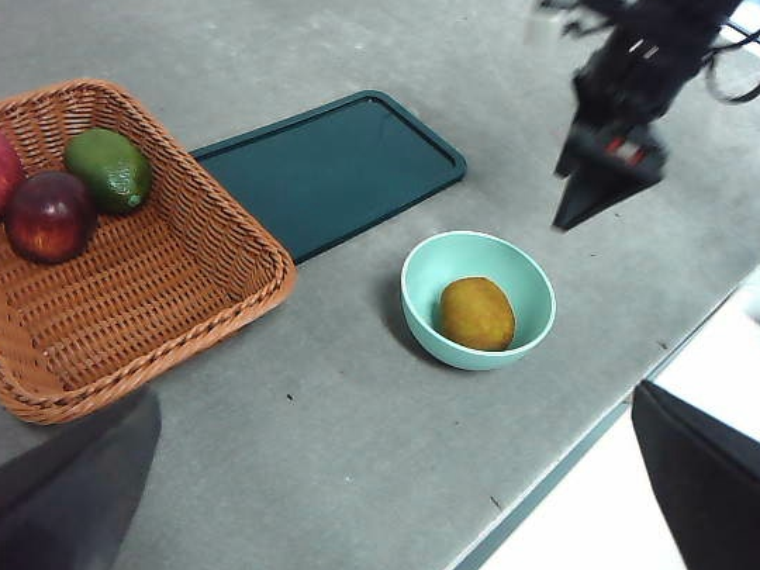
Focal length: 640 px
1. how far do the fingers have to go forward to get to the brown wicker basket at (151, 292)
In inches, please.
Approx. 13.3 inches
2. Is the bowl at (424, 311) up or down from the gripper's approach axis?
Down
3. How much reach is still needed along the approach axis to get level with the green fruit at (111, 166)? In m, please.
Approx. 0.381 metres
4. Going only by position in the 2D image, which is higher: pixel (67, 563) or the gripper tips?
The gripper tips
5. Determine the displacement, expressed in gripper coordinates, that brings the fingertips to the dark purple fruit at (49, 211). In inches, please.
Left by 9.7 inches; down by 2.5 inches; forward by 12.9 inches
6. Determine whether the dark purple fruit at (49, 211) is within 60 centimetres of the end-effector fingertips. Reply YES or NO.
YES
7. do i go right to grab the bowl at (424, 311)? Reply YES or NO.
YES
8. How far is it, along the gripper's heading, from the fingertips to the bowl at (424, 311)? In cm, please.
Approx. 35.8 centimetres
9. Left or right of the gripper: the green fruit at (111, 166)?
Left
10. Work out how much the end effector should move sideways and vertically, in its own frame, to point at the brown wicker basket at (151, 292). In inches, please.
Left by 7.4 inches; down by 5.1 inches
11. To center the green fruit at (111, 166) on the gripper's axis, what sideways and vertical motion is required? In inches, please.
Left by 8.8 inches; down by 1.7 inches
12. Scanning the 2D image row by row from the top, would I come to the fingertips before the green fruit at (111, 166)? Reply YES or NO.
NO
